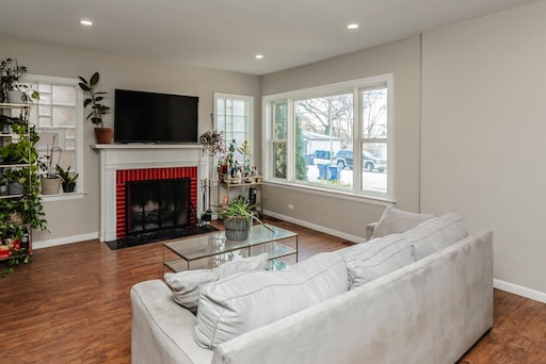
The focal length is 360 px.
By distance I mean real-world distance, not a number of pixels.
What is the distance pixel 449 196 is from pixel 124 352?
3.34 m

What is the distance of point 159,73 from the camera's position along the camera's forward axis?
205 inches

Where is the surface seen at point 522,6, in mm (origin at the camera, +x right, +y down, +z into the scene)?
(2160, -1531, 3241)

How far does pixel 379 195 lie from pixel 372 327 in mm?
3271

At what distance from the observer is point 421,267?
6.37 ft

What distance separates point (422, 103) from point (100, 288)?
12.4 feet

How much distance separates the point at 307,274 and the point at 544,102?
2843 mm

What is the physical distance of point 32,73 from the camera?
4.19 meters

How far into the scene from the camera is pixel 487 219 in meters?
3.63

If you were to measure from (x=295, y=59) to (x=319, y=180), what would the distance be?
1839 mm

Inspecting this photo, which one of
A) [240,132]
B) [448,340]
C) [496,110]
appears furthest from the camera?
[240,132]

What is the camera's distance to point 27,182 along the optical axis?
3.82 m

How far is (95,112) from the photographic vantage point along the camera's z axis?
4683mm

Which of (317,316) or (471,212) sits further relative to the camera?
(471,212)

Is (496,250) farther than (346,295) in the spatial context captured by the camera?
Yes

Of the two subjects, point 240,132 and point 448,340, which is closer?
point 448,340

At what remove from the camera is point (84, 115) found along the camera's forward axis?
4627mm

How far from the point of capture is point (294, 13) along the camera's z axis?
11.0 ft

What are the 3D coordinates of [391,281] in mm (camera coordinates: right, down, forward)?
(550, 463, 1753)

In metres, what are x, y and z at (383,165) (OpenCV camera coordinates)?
(1.39, -0.21, 4.69)

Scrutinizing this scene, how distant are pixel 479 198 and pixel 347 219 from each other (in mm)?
1735

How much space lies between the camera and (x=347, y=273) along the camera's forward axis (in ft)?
5.82

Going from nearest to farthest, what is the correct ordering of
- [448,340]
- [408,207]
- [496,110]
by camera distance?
[448,340] → [496,110] → [408,207]
